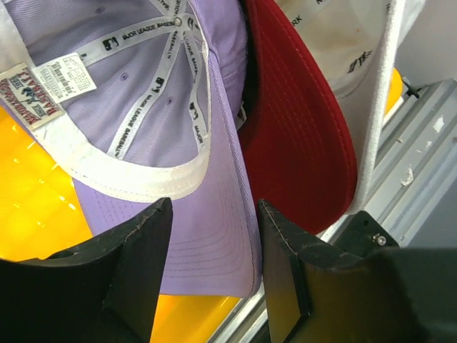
**Compared with the spot now at the image centre, does the red cap near (300, 143) slip out of the picture later or earlier when the camera turns right?**
Later

**Someone facing the camera is told to glance toward the red cap near (300, 143). With 12 o'clock straight ahead, should they glance nearer 9 o'clock or 3 o'clock?**
9 o'clock

**At a constant speed, which of the white cap near (335, 43) or the red cap near (300, 143) would the camera reach later if heading straight for it?**
The white cap

**A rangefinder aimed at the white cap near (335, 43) accidentally measured the red cap near (300, 143) instead. Is the resulting reading for the white cap near (335, 43) too high or too low?**
Too low

**If motion from the upturned lavender cap near (157, 107)'s position to the white cap near (335, 43)'s position continued one more equal step, would it end up to the left or right of the white cap near (335, 43)?**
Right

**Which side of the upturned lavender cap near (157, 107), right or left from the camera's view, can a gripper come in from sideways with no risk of bumping the white cap near (335, 43)?**
Left

